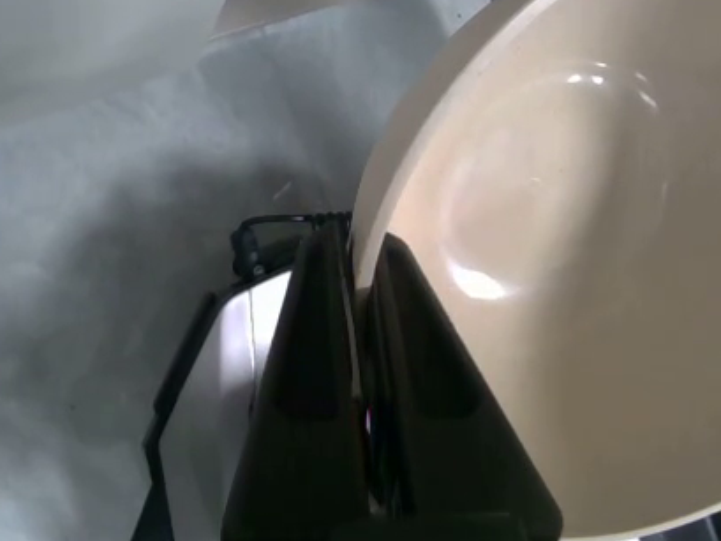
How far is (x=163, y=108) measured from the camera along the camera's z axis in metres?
0.669

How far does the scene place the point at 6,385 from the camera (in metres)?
0.618

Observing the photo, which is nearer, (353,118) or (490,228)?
(490,228)

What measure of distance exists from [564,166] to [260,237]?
40.0cm

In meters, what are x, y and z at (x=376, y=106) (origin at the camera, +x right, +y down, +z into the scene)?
(0.019, -0.222, 0.786)

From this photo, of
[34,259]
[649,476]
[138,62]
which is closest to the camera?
[649,476]

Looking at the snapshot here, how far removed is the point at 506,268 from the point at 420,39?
70.3 centimetres

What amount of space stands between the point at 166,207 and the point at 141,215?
0.031 metres

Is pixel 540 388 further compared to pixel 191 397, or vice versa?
pixel 191 397

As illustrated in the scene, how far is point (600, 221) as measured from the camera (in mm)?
186

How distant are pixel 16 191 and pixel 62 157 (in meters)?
0.062

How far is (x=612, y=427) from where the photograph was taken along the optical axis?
177mm

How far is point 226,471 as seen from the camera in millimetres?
501

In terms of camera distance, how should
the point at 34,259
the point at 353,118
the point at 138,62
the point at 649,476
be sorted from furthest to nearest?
1. the point at 353,118
2. the point at 34,259
3. the point at 138,62
4. the point at 649,476

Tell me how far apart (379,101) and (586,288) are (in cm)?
64.4

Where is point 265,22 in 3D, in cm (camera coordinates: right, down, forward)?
(-9.8, -25.4, 58.1)

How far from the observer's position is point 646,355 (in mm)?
184

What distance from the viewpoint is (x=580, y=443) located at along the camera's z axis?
17.5 cm

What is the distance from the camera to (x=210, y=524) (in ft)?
1.669

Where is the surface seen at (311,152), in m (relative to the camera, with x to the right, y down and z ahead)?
(-0.067, -0.155, 0.753)

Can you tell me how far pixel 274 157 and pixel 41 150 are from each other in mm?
273

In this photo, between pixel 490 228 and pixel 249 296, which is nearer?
pixel 490 228

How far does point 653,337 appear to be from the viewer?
185mm
